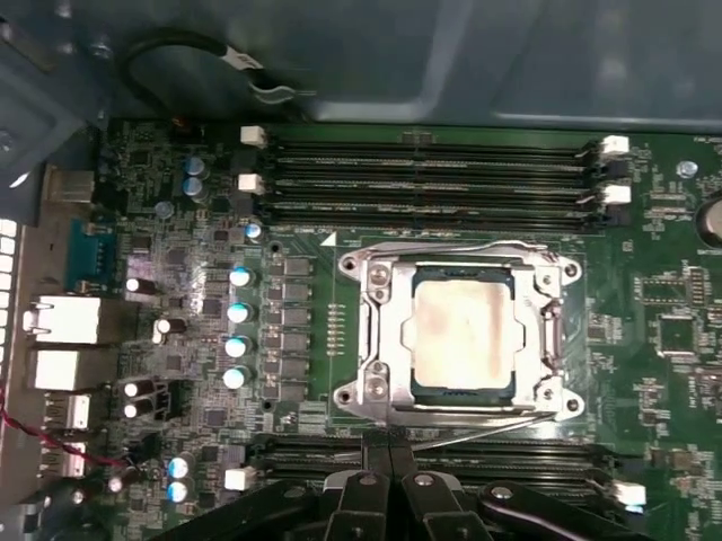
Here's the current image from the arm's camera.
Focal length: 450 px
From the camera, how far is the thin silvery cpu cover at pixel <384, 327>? 7.2 inches
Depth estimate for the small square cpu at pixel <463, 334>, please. 7.1 inches
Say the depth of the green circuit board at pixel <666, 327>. 7.4 inches
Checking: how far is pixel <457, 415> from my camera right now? 7.2 inches
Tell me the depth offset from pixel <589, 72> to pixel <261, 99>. 1.0 inches
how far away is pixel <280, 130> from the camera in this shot 7.7 inches
